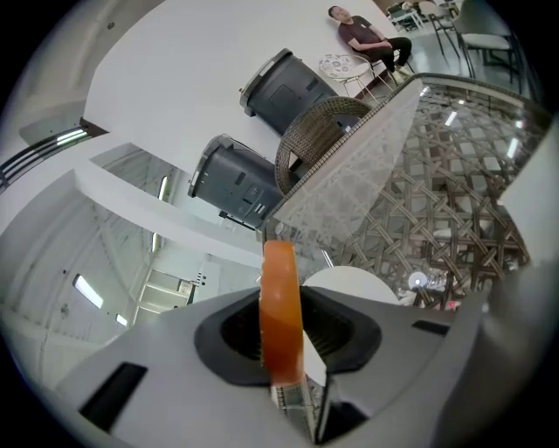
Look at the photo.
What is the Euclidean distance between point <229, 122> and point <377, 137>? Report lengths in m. 1.73 metres.
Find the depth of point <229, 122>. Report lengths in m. 1.31 metres.
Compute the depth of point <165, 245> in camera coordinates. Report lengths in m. 5.02 metres.
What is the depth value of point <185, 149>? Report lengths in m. 1.37 metres.
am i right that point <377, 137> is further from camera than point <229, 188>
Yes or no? No.
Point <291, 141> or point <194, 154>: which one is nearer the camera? Point <291, 141>.
